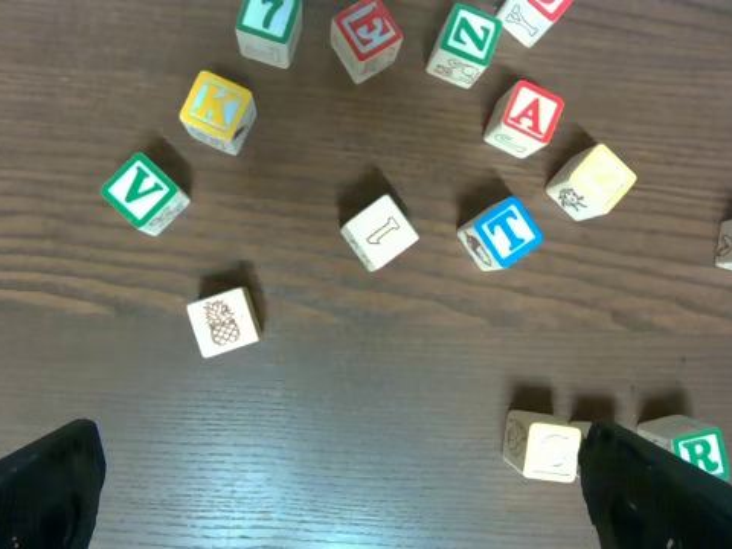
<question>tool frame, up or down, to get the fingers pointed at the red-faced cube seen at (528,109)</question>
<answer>up</answer>
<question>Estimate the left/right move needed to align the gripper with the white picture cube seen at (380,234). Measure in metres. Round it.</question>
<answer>right: 0.02 m</answer>
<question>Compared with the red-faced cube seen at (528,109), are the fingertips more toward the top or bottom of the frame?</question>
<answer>bottom</answer>
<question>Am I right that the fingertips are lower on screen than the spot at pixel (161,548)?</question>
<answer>no</answer>
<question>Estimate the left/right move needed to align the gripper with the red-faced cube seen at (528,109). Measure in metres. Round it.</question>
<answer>right: 0.11 m</answer>
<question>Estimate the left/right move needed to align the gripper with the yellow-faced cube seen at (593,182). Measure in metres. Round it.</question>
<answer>right: 0.14 m</answer>
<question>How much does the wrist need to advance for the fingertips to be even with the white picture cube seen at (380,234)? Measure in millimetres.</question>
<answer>about 179 mm</answer>
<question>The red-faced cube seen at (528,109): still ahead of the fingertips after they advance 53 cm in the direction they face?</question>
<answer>no</answer>
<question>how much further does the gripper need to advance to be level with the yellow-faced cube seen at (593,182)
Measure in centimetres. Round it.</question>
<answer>about 20 cm</answer>
